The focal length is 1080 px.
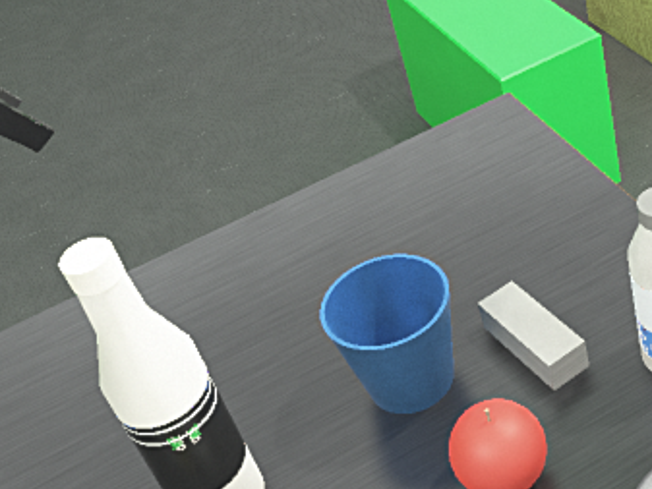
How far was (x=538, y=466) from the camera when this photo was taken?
68.0cm

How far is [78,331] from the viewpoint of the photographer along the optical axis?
956 mm

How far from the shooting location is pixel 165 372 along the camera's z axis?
66.7cm

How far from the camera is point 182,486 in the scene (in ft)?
2.36

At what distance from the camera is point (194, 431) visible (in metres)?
0.69

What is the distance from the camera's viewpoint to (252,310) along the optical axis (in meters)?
0.91
